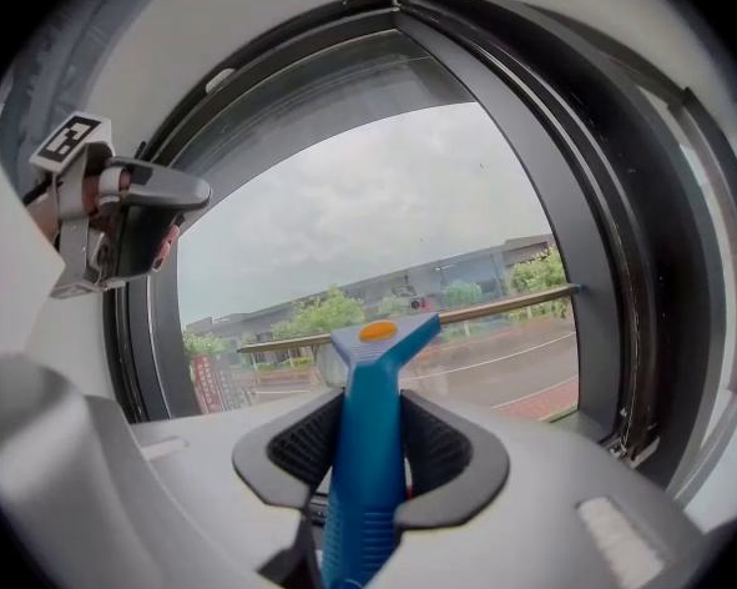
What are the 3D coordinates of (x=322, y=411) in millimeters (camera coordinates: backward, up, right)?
(-75, -52, -21)

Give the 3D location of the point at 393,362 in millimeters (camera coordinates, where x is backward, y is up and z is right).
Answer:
(-104, -39, 14)

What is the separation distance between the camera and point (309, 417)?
0.067 meters

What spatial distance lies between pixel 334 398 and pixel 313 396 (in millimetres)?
11

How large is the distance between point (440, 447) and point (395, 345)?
0.062 metres

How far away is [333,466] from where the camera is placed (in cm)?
7.1

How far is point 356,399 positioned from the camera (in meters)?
0.087

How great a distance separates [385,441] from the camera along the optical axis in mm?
73

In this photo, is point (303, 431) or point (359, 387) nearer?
point (303, 431)

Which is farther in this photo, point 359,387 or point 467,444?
point 359,387

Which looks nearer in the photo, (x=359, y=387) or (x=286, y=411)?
(x=286, y=411)

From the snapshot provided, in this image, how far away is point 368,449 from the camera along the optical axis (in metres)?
0.070

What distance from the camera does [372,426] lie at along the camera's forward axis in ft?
0.253

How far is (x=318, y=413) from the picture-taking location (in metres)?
0.073

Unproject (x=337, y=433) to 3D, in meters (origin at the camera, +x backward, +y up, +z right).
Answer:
(-0.084, -0.072, -0.017)

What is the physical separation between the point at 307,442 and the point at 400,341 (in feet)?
0.249

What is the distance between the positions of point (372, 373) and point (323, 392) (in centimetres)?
2.8

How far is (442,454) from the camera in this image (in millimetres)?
58

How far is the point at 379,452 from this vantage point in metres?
0.069

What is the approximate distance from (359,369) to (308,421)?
0.039 meters
